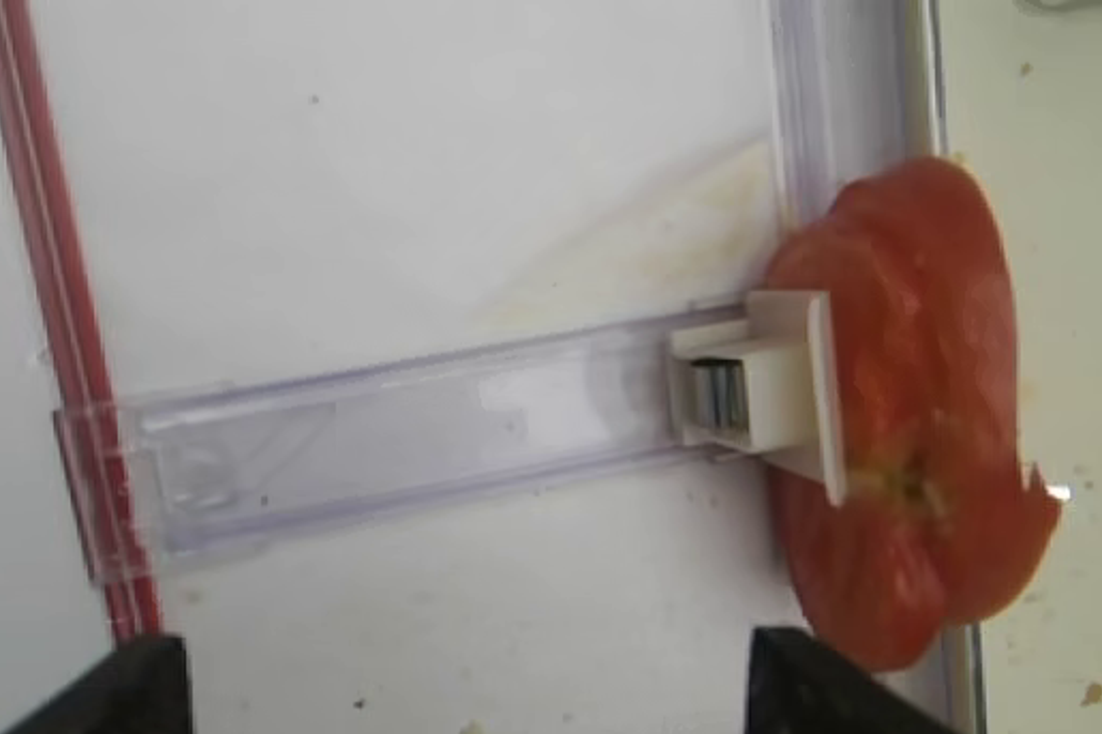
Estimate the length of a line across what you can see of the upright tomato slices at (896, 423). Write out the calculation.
True size ≈ 8.8 cm
Endpoints: (843, 186), (942, 629)
Apparent size = √((942 - 843)² + (629 - 186)²) = 454 px
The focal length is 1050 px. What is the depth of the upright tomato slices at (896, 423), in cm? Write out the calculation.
Depth = focal length × true size / apparent size = 1050 × 8.8 / 454 = 20.4 cm
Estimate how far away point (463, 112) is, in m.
0.228
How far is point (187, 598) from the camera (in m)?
0.236
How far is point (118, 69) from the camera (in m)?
0.217
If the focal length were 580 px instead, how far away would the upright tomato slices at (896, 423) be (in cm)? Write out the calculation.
Depth = focal length × true size / apparent size = 580 × 8.8 / 454 = 11.2 cm
